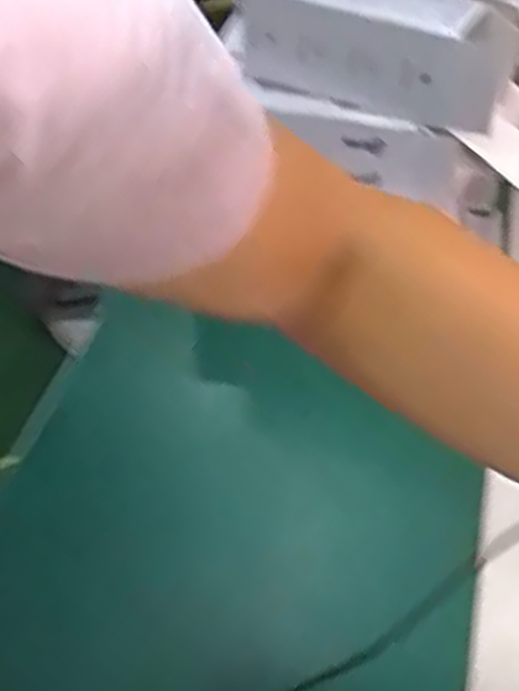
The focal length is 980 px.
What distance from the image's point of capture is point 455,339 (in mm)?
388

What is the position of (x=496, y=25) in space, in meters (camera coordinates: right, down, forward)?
(0.167, -0.227, 0.685)

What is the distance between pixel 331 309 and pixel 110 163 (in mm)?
153

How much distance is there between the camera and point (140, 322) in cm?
69.2

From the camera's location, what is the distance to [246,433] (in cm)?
66.5

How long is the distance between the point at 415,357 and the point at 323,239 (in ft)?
0.203

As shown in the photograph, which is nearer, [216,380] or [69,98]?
[69,98]

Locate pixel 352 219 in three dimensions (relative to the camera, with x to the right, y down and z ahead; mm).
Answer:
(37, -51, 392)

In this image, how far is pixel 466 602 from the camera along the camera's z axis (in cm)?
54.8

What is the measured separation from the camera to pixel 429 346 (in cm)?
39.4

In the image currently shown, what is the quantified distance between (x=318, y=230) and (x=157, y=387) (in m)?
0.296

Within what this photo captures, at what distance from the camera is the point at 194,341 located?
2.271 ft

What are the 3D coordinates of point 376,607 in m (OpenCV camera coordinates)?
(0.070, 0.158, 0.585)

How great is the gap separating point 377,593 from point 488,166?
30.3 cm

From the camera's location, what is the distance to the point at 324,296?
409 mm

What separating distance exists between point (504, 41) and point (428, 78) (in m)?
0.074

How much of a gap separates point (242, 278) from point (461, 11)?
375mm

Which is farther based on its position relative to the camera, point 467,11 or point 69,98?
point 467,11

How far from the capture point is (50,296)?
1710mm

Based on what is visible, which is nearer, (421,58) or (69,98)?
(69,98)

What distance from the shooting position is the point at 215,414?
0.670 m
